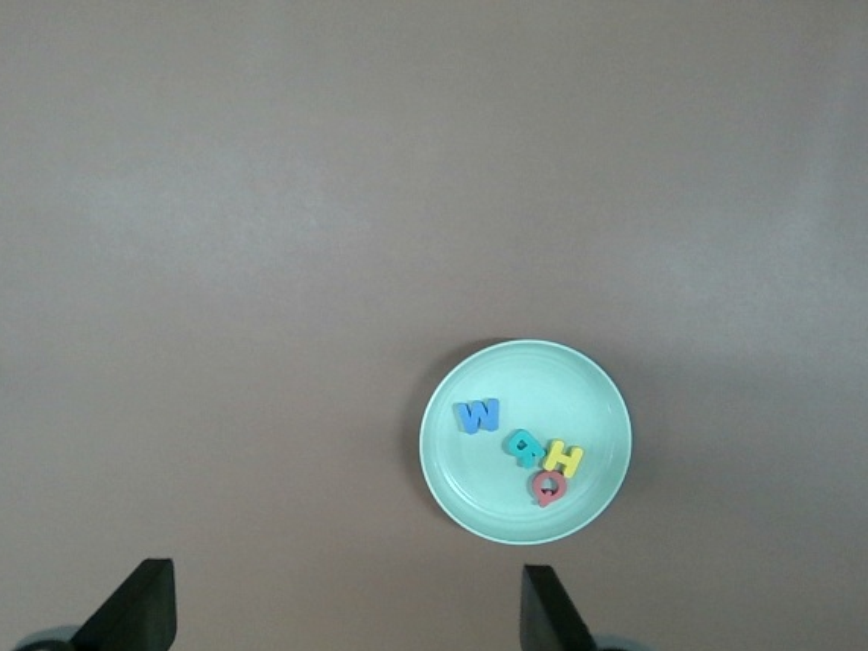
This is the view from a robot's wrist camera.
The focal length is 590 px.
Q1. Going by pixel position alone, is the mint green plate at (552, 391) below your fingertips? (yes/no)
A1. No.

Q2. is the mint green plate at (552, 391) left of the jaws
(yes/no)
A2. no

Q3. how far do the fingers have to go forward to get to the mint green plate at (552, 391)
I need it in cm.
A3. Something like 40.9 centimetres.

